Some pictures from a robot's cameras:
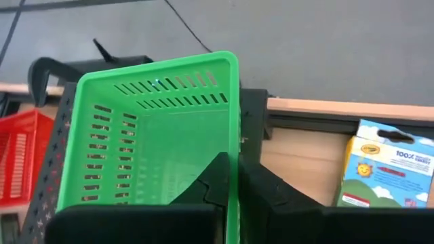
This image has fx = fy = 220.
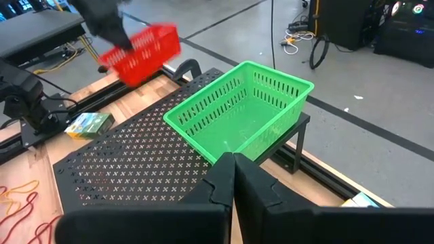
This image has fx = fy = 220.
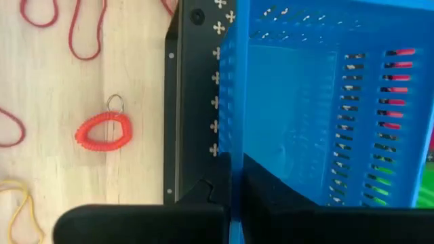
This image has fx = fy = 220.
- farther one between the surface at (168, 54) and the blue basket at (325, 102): surface at (168, 54)
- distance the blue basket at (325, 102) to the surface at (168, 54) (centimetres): 17.9
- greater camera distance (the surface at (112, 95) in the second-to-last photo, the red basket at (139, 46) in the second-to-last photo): surface at (112, 95) in the second-to-last photo
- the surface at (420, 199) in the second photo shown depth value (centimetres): 108.4
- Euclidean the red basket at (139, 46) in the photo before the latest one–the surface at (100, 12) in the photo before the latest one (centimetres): 9.8
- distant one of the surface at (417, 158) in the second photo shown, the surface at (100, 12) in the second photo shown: surface at (417, 158) in the second photo shown
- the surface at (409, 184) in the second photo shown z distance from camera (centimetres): 114.3
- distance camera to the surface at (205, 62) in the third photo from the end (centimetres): 12.2
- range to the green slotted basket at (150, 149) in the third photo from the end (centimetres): 17.9
